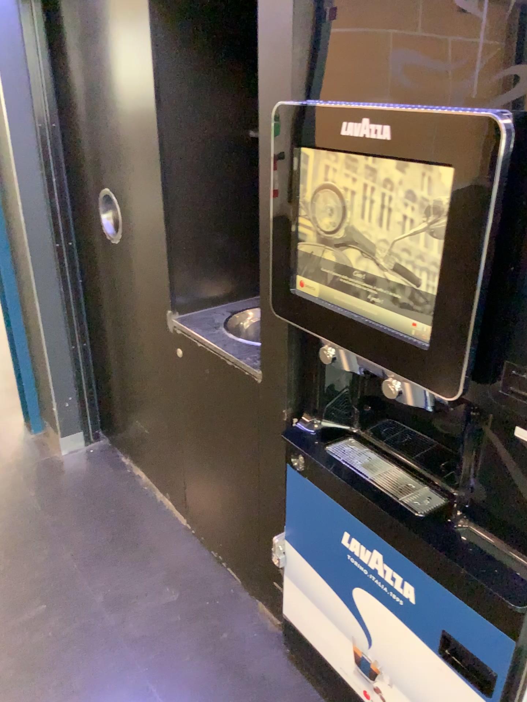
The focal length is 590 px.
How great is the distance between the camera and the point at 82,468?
2543 mm

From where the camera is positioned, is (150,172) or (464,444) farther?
(150,172)

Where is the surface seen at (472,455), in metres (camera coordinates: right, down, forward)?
(0.37, 0.20, 1.03)

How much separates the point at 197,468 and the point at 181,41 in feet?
4.38

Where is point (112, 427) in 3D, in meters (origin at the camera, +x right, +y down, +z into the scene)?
(-0.69, 0.39, 2.69)

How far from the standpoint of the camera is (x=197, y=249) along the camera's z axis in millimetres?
1863

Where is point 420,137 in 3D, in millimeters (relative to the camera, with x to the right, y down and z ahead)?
(223, -292, 829)

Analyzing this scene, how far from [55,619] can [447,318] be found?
162 centimetres

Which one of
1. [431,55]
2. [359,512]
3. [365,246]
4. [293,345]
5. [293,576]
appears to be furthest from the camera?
[293,576]

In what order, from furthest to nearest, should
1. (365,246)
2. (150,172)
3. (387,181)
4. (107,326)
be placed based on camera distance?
(107,326) > (150,172) > (365,246) > (387,181)

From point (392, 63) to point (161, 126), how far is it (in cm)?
96

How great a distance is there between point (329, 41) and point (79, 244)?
1.66 m

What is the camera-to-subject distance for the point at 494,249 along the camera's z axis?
2.66 ft

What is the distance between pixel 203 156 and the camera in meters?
1.77

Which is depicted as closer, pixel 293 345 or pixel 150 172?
pixel 293 345

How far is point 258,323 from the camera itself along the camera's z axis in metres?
1.63

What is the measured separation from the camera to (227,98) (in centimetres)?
176

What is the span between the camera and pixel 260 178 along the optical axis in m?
1.41

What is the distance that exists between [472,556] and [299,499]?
0.53 meters

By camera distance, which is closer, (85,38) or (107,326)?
(85,38)

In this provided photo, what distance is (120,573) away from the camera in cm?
201

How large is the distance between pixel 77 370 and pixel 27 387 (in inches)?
16.6

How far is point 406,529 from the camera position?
3.69 ft
